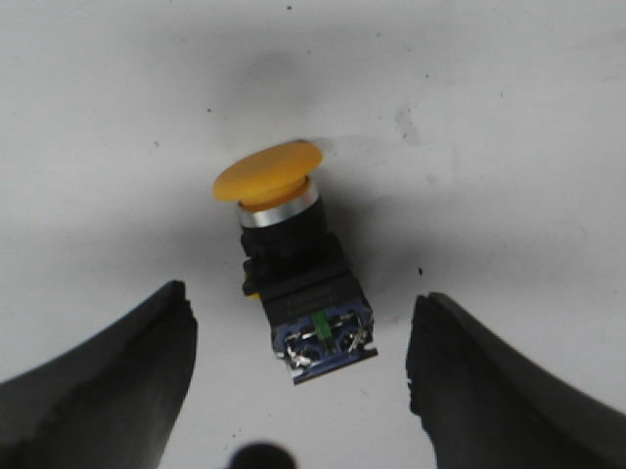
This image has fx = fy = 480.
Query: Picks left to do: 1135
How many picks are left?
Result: There are 1135 picks left to do.
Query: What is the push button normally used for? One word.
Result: Switching
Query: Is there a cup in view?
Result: No, there's no cup.
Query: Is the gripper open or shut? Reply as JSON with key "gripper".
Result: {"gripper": "open"}
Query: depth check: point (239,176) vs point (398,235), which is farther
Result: point (398,235)
